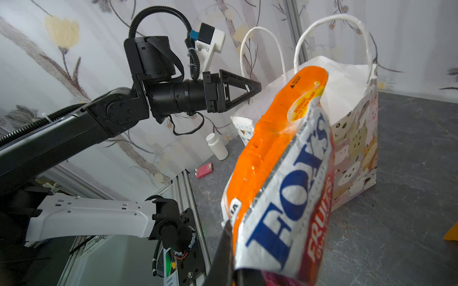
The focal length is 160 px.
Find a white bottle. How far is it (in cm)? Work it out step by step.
Pixel: (215, 143)
Opposite edges: (209, 134), (225, 158)
Apparent size = sqrt((225 - 209)^2 + (158 - 134)^2) = 29 px
Actual size ≈ 11.4 cm
Distance from the camera = focal length * actual size / apparent size = 160 * 11.4 / 29 = 62.9 cm
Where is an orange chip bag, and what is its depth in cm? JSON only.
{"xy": [275, 201], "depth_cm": 6.7}
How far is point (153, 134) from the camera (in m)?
0.639
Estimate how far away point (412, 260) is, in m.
0.260
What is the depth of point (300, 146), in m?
0.078
